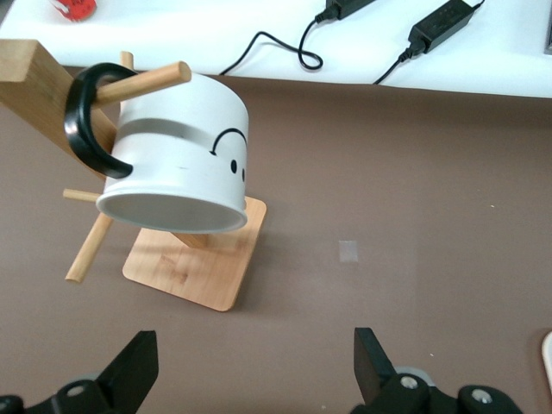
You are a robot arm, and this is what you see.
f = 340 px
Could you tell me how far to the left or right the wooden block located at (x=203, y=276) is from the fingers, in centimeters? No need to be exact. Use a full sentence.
The side offset from the fingertips to the wooden block located at (x=203, y=276) works out to 9 centimeters left.

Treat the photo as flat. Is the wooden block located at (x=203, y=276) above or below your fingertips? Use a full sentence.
In the photo, the wooden block located at (x=203, y=276) is above the fingertips.

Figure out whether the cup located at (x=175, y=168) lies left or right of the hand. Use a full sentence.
The side of the gripper that the cup located at (x=175, y=168) is on is the left.

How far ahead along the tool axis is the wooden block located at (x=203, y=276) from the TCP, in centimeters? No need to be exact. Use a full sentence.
Along the tool axis, the wooden block located at (x=203, y=276) sits beyond the tool tip by 28 centimeters.

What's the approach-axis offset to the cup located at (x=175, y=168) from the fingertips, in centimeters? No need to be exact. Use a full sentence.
In the pointing direction, the distance still to close between the jaws and the cup located at (x=175, y=168) is 3 centimeters.

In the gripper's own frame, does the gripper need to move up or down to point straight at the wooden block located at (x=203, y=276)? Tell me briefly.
The gripper should go down.

